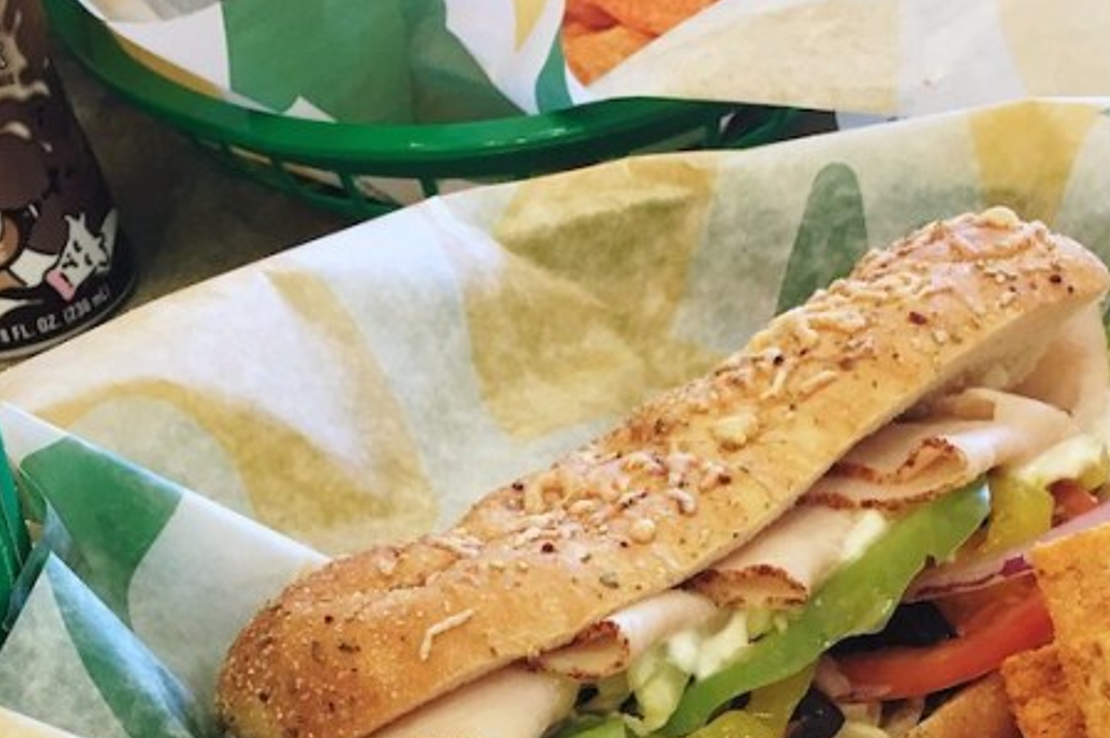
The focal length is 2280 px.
Report the depth value at the sub sandwich at (x=722, y=590). 0.34 metres
I want to know how far the green bell pepper slice at (x=841, y=605) is from the surface at (x=927, y=107). 0.11 metres
Checking: how far is the red onion slice at (x=1014, y=555) from the sub sandwich at (x=722, y=590)? 0.05 metres
